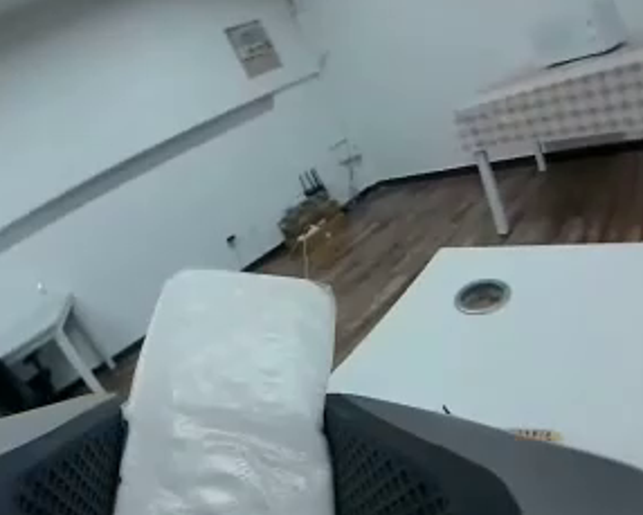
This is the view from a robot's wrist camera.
Question: Can you tell me whether the spot at [55, 358] or the spot at [396, 185] is closer to the camera?
Answer: the spot at [55, 358]

Question: Could you estimate how much farther the spot at [502, 165] is from the camera than the spot at [106, 219]? [m]
Answer: roughly 0.43 meters

Question: Which lies at a shorter distance from the camera: the spot at [419, 140] or the spot at [151, 196]?
Answer: the spot at [151, 196]

Question: Between the spot at [419, 140] and the spot at [55, 358], how far is it? [m]
Answer: roughly 3.64 meters

Question: Work out how far the spot at [403, 34] is from the camera's viewpoint. [m]
Answer: roughly 2.55 meters

